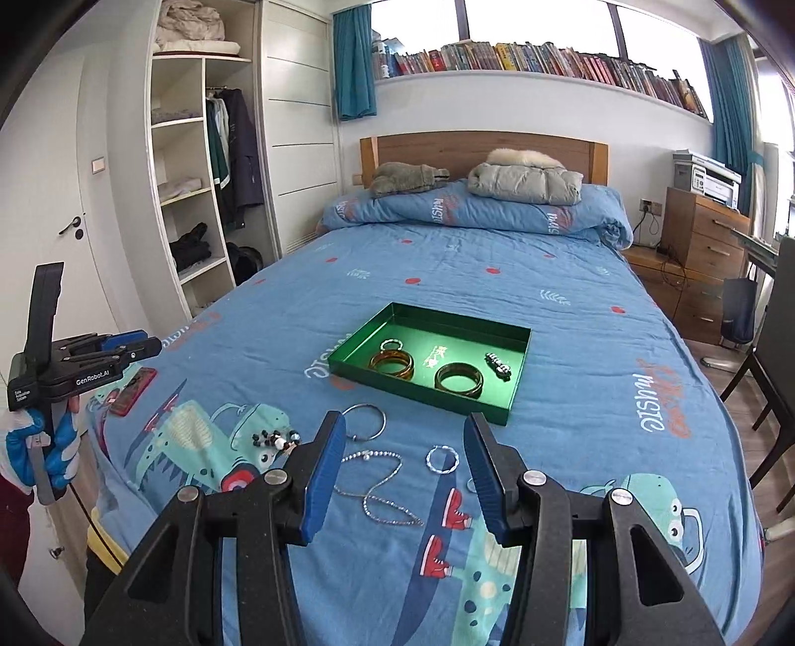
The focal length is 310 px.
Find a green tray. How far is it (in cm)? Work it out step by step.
Position in the image: (423, 330)
Edges: (356, 332), (519, 378)
Size in the image = √((519 - 356)² + (378 - 332)²) = 169 px
True size ≈ 30.7 cm
Distance = focal length · true size / size in the image = 310 · 30.7 / 169 = 56.3 cm
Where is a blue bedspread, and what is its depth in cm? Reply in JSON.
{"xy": [614, 404], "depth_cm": 39.8}
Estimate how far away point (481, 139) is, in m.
1.505
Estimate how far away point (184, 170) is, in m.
1.091
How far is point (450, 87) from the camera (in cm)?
141.8
